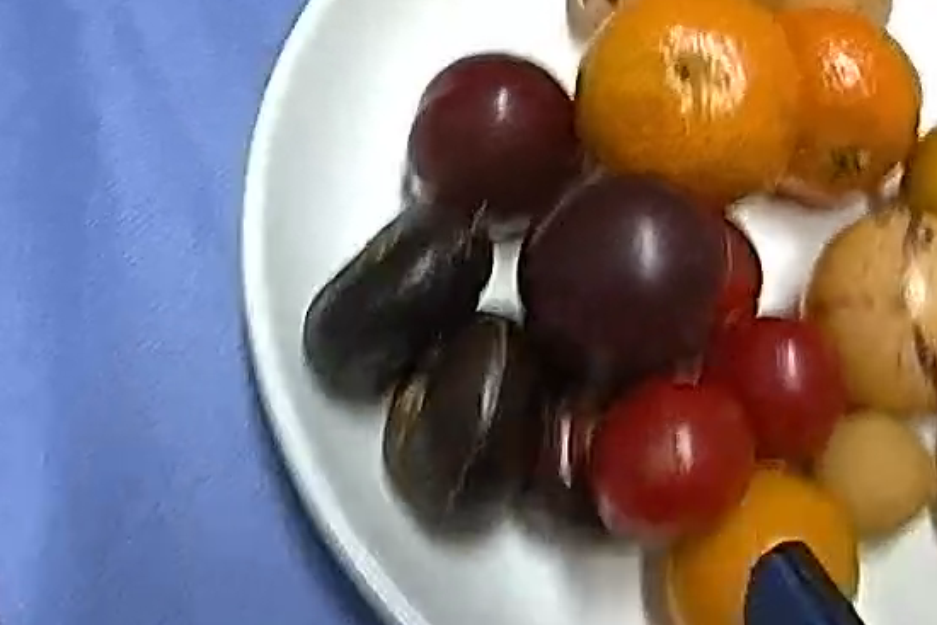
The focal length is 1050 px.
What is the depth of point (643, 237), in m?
0.18
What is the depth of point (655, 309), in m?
0.18
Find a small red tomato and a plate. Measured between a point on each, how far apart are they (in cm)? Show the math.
Small red tomato: at (673, 447), depth: about 17.1 cm
Plate: at (532, 622), depth: about 20.1 cm
Difference in the image plane: about 4.5 cm
Depth difference = 20.1 - 17.1 = 3.0 cm
Straight-line distance = sqrt(difference in the image plane^2 + depth difference^2) = sqrt(4.5^2 + 3.0^2) = 5.4 cm
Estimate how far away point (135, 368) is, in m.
0.24
